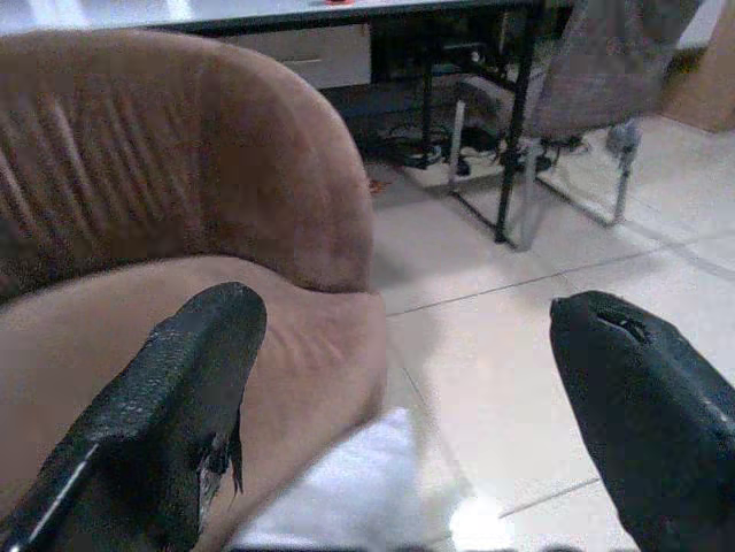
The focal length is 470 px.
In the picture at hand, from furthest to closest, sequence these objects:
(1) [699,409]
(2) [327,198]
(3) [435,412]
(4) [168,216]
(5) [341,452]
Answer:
(3) [435,412] → (4) [168,216] → (2) [327,198] → (5) [341,452] → (1) [699,409]

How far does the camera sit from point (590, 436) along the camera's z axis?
85 mm

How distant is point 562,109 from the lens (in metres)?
1.207

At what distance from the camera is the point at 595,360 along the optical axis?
0.081m

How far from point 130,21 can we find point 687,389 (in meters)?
1.061

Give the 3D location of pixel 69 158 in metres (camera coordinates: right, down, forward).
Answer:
(-0.482, -0.188, 0.741)

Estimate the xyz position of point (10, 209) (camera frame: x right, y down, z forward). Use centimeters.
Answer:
(-56.1, -10.3, 72.3)

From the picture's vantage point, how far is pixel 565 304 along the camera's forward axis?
9.4 centimetres

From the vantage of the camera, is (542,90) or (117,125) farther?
(542,90)

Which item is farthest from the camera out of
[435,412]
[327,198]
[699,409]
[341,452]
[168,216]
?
[435,412]

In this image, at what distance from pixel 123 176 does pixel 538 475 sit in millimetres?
919

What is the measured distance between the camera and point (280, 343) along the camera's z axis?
25.72 inches

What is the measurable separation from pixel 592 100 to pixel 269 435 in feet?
3.739

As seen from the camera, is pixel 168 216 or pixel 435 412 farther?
pixel 435 412

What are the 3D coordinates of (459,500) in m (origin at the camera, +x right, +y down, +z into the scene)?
(0.162, 0.415, 0.863)

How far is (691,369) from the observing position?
6.5 cm

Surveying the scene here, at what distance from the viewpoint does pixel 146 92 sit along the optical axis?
753 mm

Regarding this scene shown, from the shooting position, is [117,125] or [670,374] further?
[117,125]

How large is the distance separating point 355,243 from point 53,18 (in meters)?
0.823

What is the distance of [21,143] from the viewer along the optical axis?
0.716 metres

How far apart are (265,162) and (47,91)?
0.360m

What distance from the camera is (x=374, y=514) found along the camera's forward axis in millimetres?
484

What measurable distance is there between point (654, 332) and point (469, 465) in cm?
92.7
